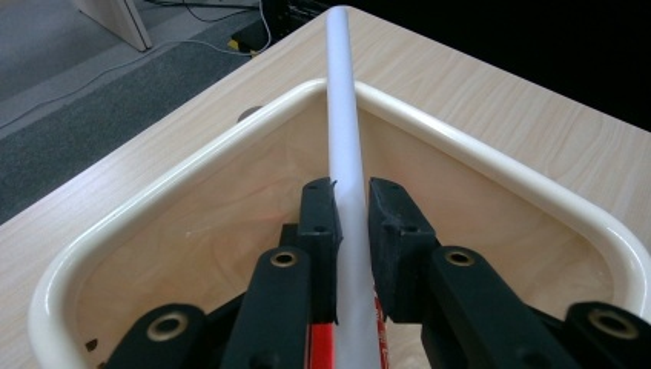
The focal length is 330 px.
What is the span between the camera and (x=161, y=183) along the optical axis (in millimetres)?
127

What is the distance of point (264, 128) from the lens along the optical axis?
15.3cm

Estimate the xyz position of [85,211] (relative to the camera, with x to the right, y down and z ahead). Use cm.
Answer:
(-20.9, 2.3, 28.7)

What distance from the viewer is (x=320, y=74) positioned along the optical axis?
394mm

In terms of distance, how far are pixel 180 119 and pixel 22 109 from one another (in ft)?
4.425

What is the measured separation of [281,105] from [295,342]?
0.403 ft

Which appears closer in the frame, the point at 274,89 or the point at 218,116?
the point at 218,116

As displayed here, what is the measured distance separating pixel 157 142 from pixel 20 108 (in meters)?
1.364

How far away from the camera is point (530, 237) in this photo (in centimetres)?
14.6

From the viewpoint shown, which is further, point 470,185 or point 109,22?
point 109,22

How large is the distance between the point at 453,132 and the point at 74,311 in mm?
153

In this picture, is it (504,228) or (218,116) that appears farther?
(218,116)

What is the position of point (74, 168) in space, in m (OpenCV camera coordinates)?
(-0.838, -0.055, 1.103)

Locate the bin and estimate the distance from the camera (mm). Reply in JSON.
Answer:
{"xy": [476, 157], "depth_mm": 140}

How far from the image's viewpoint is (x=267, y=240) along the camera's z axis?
0.211m

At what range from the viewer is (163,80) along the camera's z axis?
134.8 centimetres

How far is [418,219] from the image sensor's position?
8.0 centimetres

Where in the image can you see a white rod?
(343, 116)

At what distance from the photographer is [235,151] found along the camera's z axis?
0.146 m
